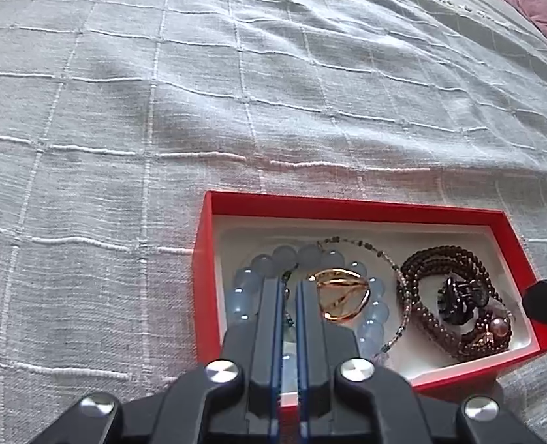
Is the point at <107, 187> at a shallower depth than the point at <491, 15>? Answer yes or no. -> Yes
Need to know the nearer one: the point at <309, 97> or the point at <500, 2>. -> point at <309, 97>
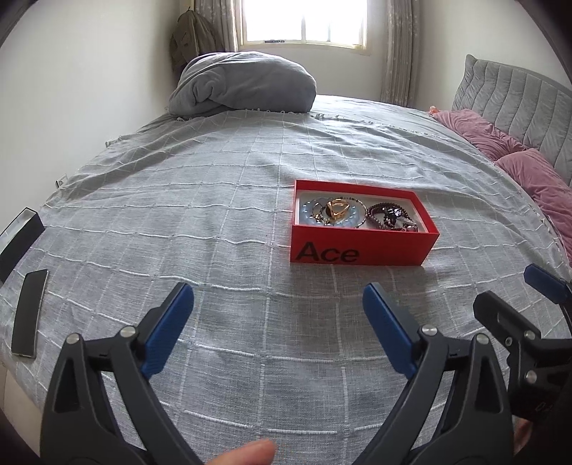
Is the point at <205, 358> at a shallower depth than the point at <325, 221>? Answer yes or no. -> Yes
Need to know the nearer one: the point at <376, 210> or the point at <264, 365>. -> point at <264, 365>
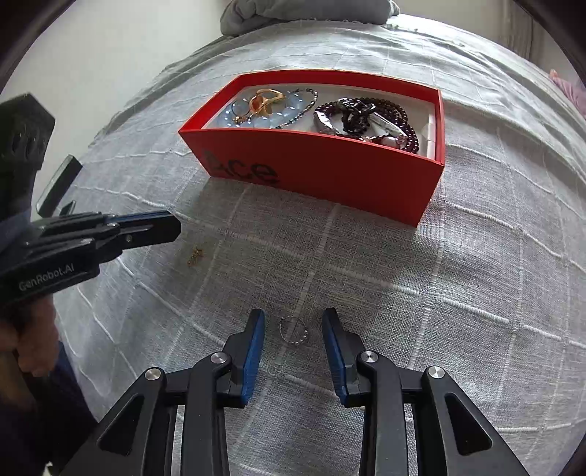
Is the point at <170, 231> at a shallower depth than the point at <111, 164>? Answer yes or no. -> Yes
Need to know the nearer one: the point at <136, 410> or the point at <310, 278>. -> point at <136, 410>
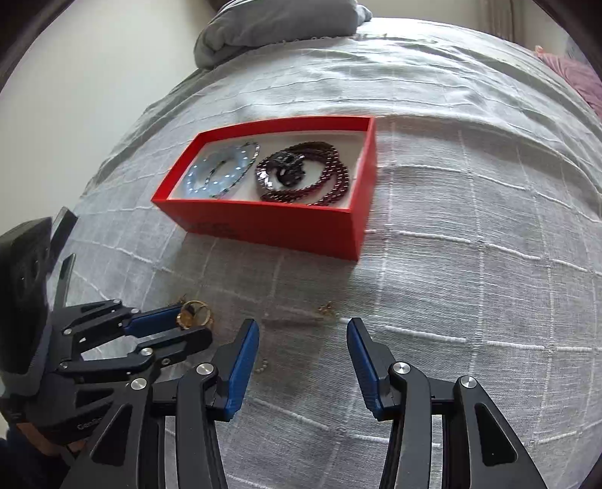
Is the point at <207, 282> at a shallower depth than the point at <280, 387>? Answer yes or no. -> No
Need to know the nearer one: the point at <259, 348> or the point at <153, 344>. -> point at <153, 344>
